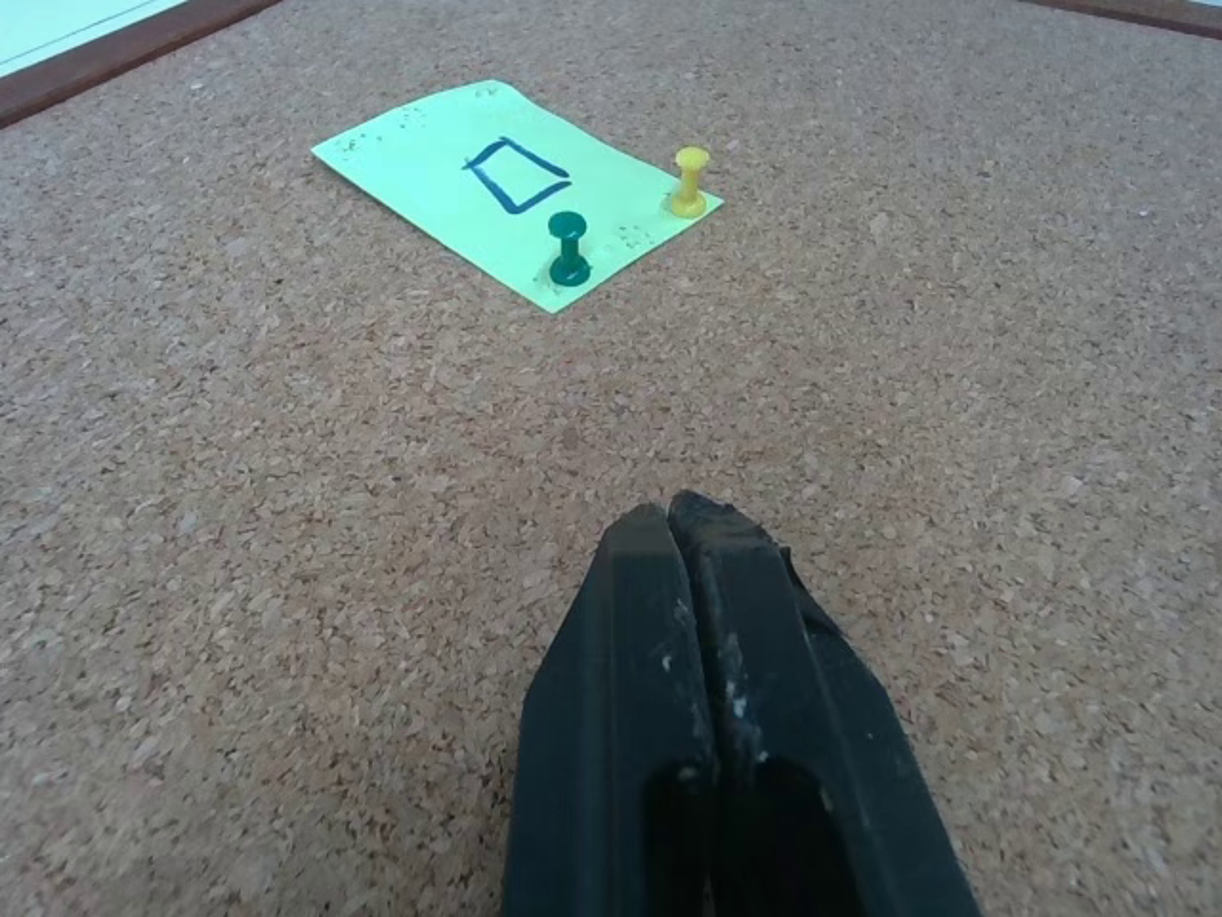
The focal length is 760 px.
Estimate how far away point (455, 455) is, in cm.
11.7
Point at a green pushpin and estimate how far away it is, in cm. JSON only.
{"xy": [566, 249], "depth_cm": 13.8}
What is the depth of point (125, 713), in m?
0.09
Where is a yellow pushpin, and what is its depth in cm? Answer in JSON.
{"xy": [690, 184], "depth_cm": 15.5}
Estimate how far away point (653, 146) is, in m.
0.18
